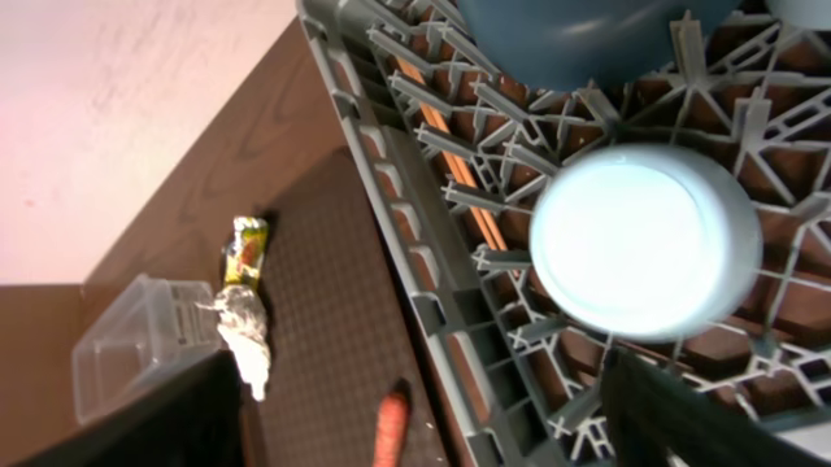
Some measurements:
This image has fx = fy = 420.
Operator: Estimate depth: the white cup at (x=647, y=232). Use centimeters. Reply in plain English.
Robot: Relative to the camera, the white cup at (x=647, y=232) sits at a depth of 21.3 cm.
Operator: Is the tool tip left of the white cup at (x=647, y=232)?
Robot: yep
